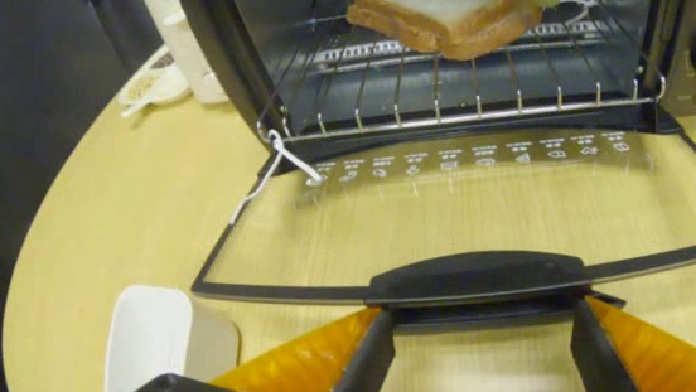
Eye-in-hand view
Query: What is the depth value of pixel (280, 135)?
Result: 26.8 cm
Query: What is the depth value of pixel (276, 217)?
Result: 26.7 cm
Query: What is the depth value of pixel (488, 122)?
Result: 24.2 cm
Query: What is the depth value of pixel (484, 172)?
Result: 23.1 cm
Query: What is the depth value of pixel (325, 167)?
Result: 28.4 cm
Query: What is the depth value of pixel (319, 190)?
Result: 26.9 cm
